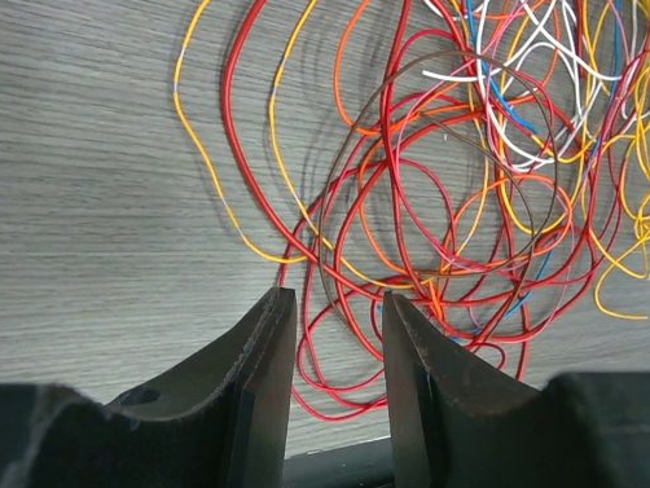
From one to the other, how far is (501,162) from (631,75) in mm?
121

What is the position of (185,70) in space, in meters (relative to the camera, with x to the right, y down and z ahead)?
(-0.054, -0.068, 0.199)

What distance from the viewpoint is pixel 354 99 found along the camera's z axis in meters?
0.237

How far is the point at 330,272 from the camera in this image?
0.786ft

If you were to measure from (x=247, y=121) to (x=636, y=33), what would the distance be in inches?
10.86

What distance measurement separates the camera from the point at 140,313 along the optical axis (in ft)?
0.687

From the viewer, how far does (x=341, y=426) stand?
0.272 metres

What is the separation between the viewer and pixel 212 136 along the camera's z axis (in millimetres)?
209

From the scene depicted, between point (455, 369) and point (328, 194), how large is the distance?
0.161m

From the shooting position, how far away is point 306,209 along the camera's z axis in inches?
9.31

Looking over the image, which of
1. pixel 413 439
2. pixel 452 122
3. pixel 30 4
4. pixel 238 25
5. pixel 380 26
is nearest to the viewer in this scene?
pixel 413 439

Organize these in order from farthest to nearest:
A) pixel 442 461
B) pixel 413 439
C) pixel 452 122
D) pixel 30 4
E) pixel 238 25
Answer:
1. pixel 452 122
2. pixel 238 25
3. pixel 30 4
4. pixel 413 439
5. pixel 442 461

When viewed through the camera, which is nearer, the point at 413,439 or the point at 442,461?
the point at 442,461

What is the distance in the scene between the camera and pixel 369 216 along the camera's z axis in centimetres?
25.3

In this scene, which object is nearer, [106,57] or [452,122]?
[106,57]

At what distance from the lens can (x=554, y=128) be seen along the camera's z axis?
0.306 meters

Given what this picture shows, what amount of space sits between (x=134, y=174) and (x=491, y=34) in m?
0.193

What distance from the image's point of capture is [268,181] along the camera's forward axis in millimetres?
225

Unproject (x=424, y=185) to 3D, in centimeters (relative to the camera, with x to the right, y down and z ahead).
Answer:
(5.2, -3.1, 26.6)

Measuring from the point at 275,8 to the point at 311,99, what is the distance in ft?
0.130

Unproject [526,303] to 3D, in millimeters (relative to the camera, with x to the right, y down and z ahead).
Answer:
(131, 39, 324)

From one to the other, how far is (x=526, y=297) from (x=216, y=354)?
0.269 meters

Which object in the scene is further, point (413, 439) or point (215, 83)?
point (215, 83)
